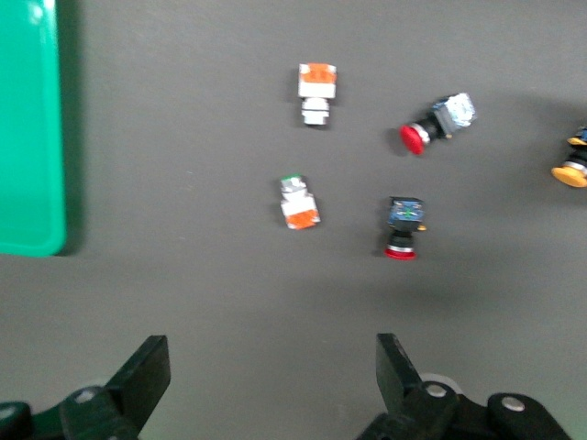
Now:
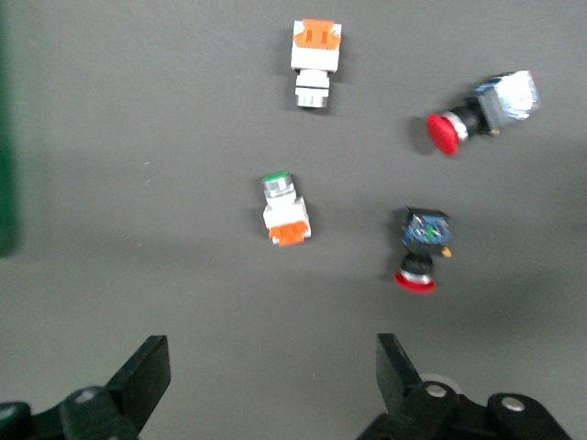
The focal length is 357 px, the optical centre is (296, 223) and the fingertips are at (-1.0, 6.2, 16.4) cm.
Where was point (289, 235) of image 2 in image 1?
[302, 221]
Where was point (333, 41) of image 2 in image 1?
[330, 78]
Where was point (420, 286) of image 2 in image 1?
[404, 255]
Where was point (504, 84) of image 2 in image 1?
[451, 102]
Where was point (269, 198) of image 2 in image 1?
[285, 193]
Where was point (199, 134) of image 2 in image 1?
[230, 148]
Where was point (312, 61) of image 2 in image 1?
[315, 92]
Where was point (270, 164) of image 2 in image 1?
[285, 168]
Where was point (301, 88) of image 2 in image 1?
[306, 111]
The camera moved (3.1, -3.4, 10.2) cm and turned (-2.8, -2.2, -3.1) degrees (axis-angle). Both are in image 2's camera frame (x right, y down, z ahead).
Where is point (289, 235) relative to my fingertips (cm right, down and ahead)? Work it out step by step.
Same point in image 1: (302, 221)
Lens distortion: small
With the camera's turn undone = (302, 221) rotated by (2.8, 2.2, 3.1) degrees = (316, 204)
Parallax in y = 204 − 235 = -31 px
Pixels from centre = 204 − 223 = -19 px
Depth = (focal length × move down − pixels from centre × move ahead) / parallax = (357 × (-3.4) − (-19) × 10.2) / (-31) = (-1213.8 − (-193.8)) / (-31) = -1020 / (-31) = 32.9 cm
Right of the camera = (x − centre x) × depth / focal length = (289 − 296) × 32.9 / 357 = -0.6 cm
Down from the camera = (y − centre y) × depth / focal length = (235 − 223) × 32.9 / 357 = 1.1 cm
Offset = (right, down, depth) − fingertips = (-0.6, 1.1, 32.9) − (-1.0, 6.2, 16.4) = (0.4, -5.1, 16.5) cm
Between the fingers? no
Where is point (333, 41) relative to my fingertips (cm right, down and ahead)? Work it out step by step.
Same point in image 1: (330, 78)
Lens distortion: small
With the camera's turn undone = (330, 78) rotated by (2.8, 2.2, 3.1) degrees = (353, 59)
Parallax in x = 353 − 333 = 20 px
Pixels from centre = 353 − 296 = 57 px
Depth = (focal length × move right − pixels from centre × move ahead) / parallax = (357 × 3.1 − 57 × 10.2) / 20 = (1106.7 − 581.4) / 20 = 525.3 / 20 = 26.3 cm
Right of the camera ≈ 2.8 cm
Down from the camera ≈ -13.5 cm
Offset = (right, down, depth) − fingertips = (2.8, -13.5, 26.3) − (-1.0, 6.2, 16.4) = (3.8, -19.7, 9.9) cm
Between the fingers? no
